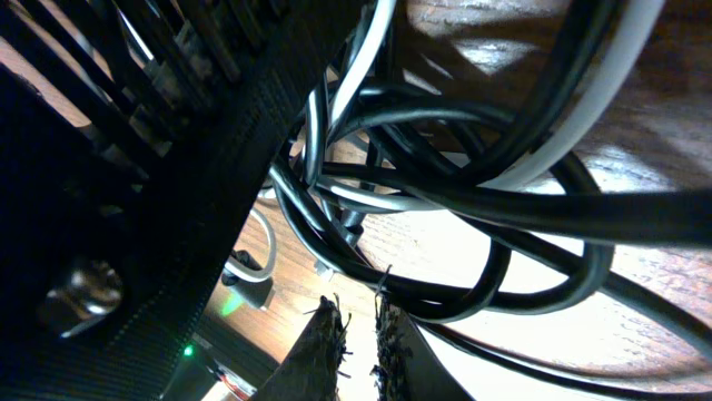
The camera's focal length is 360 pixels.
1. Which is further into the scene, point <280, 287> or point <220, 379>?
point <220, 379>
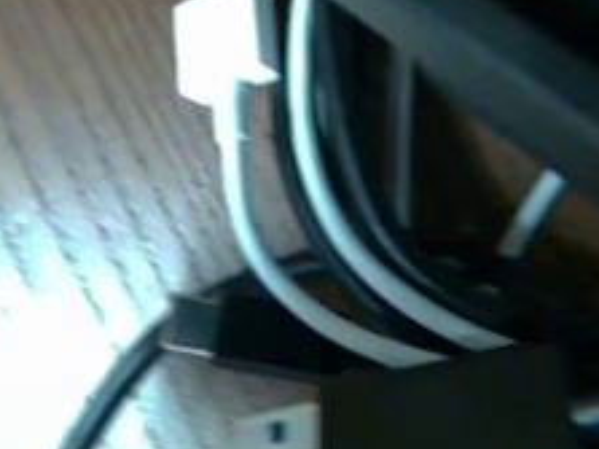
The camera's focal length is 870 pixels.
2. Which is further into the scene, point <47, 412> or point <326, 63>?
point <47, 412>
